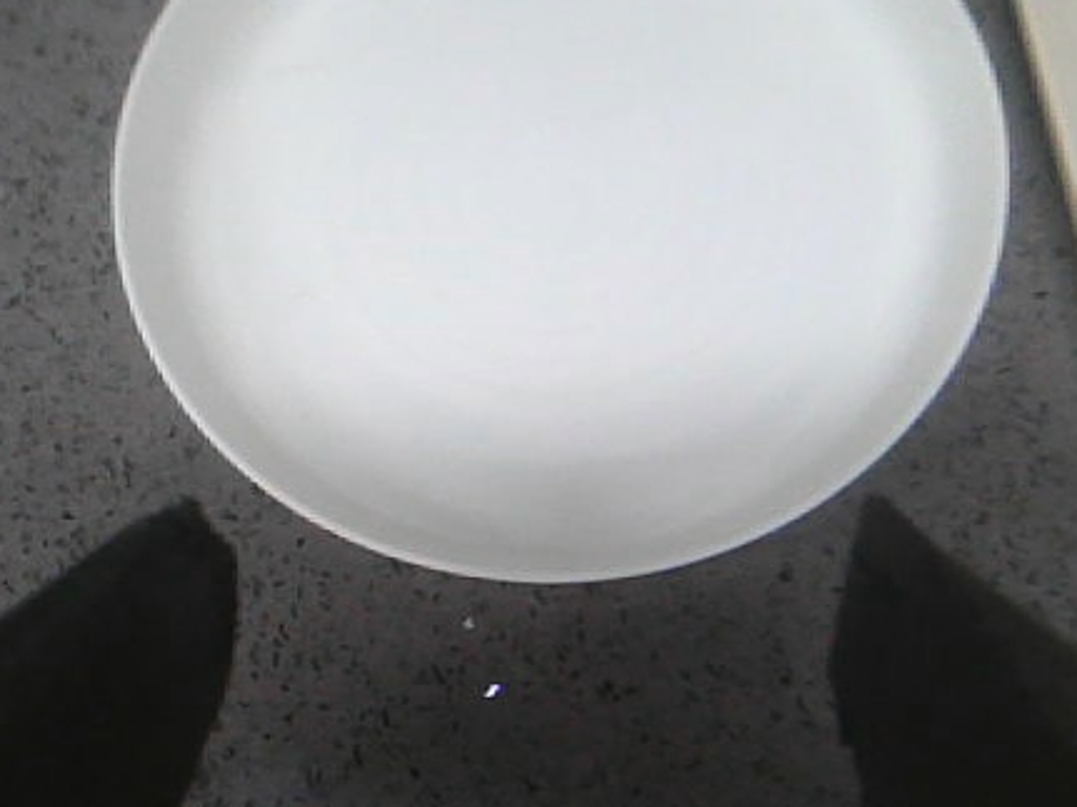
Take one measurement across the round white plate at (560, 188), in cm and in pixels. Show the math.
Actual size ≈ 18.3 cm
Edges: (113, 188), (1008, 188)
Size in pixels = 1008 − 113 = 895 px
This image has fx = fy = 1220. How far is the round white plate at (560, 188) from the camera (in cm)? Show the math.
Depth = focal length × actual size ÷ size in pixels = 1220 × 18.3 ÷ 895 = 24.9 cm
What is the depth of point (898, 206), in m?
0.262
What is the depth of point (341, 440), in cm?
24.7
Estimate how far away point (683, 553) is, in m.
0.226
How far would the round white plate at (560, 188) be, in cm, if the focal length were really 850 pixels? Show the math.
Depth = focal length × actual size ÷ size in pixels = 850 × 18.3 ÷ 895 = 17.4 cm
